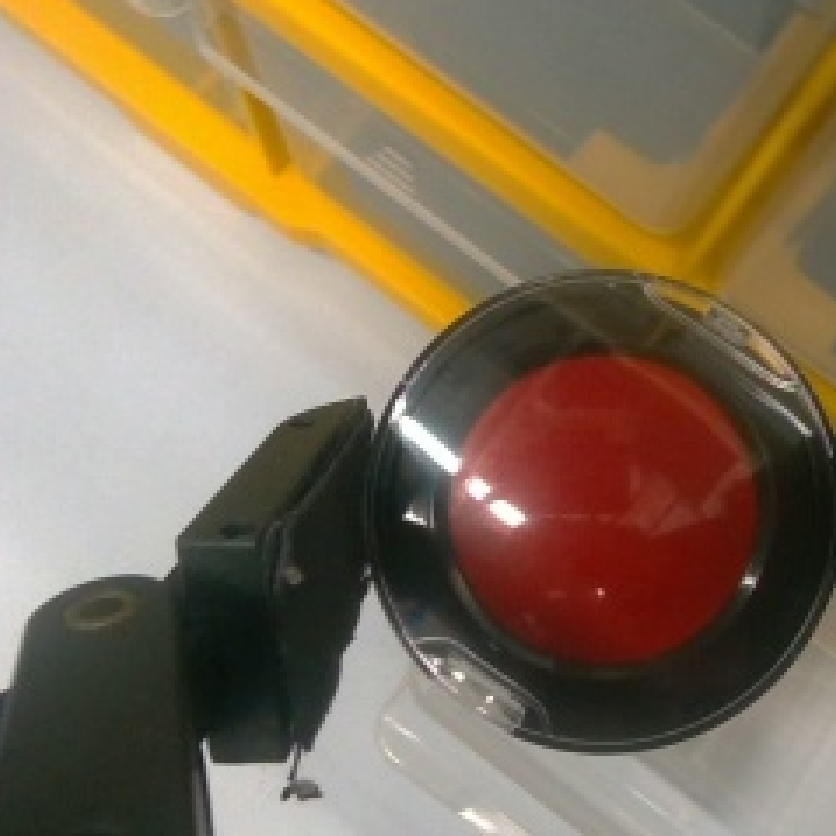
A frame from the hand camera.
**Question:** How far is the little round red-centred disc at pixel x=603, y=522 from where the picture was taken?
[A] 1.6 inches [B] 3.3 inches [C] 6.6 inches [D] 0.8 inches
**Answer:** B

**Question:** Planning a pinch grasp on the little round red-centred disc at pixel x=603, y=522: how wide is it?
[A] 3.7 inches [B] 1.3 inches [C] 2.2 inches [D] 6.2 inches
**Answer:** B

